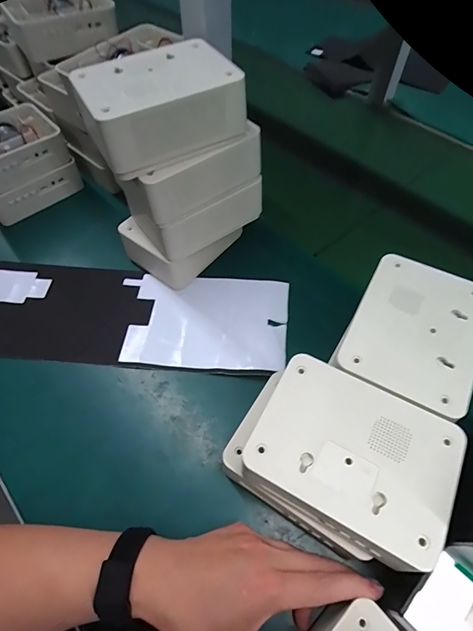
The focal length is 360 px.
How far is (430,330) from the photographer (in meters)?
0.31

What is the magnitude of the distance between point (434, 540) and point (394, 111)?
73.2 cm

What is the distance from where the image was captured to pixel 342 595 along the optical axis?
25.9 cm

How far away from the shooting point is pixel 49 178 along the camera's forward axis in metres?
0.54

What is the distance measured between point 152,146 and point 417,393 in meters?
0.31

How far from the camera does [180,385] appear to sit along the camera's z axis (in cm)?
40.5

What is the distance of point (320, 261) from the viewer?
0.52m

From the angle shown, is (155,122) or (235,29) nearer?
(155,122)

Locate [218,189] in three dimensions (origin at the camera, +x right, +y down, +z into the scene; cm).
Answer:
(-2.0, -13.5, 39.1)

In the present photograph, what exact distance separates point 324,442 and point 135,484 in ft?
0.66

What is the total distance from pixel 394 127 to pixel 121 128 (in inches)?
27.21

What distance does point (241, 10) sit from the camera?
30.08 inches

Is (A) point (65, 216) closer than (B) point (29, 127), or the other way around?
(B) point (29, 127)

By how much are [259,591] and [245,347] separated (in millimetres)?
231

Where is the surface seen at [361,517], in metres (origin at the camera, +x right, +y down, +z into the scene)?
(0.083, 0.134, 0.240)

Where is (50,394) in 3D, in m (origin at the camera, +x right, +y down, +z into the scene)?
(-0.208, 0.088, 0.404)

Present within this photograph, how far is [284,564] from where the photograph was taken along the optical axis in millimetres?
267

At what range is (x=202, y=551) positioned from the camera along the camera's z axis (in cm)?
27.9

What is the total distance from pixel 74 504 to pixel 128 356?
15.7 centimetres

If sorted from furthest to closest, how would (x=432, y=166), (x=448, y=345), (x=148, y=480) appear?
1. (x=432, y=166)
2. (x=148, y=480)
3. (x=448, y=345)

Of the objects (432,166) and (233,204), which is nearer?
(233,204)

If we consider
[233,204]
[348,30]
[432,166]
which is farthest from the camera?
[348,30]

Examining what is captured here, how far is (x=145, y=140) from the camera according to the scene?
317 mm
